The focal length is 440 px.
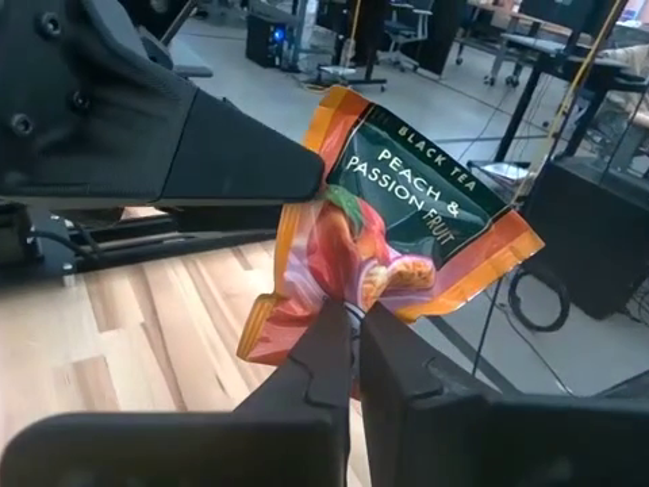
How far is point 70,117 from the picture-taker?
0.354ft

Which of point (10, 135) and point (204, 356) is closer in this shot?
point (10, 135)

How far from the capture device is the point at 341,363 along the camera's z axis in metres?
0.07

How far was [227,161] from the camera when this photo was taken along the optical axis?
10.8cm

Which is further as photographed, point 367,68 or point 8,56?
point 367,68

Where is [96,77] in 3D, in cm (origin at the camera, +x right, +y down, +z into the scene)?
(-5.8, -4.2, 10.9)

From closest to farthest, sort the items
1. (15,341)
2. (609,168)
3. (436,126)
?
(15,341) < (609,168) < (436,126)

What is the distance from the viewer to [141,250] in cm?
53.7

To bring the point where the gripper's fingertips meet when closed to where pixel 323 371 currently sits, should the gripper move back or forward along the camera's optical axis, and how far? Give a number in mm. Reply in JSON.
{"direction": "back", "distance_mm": 41}

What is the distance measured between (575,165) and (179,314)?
2.28 meters

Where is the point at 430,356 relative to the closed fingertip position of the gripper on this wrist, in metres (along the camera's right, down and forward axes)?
(0.013, 0.000, -0.034)

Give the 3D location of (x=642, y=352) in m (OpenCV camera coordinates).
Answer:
(1.391, 0.477, 1.958)

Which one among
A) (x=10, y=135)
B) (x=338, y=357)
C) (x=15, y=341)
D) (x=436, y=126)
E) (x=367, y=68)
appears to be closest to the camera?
(x=338, y=357)

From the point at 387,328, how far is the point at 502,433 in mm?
48

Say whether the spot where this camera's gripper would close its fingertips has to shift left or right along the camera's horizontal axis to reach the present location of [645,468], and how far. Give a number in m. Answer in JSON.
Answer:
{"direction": "right", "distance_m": 0.021}

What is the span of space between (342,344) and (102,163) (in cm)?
7.5

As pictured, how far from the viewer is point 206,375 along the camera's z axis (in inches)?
16.67

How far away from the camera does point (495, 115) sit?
4673mm

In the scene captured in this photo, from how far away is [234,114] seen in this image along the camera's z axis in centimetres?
10.7

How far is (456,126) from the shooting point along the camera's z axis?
13.530 ft

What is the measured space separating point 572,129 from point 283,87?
264.3 cm

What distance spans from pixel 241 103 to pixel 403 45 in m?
2.62

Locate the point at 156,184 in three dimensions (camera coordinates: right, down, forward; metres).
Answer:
(-0.041, -0.014, 0.106)

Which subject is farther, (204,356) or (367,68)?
(367,68)

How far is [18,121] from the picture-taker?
9.8cm

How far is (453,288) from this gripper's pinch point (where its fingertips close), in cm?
2.8

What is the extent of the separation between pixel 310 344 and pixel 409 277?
3.8 centimetres
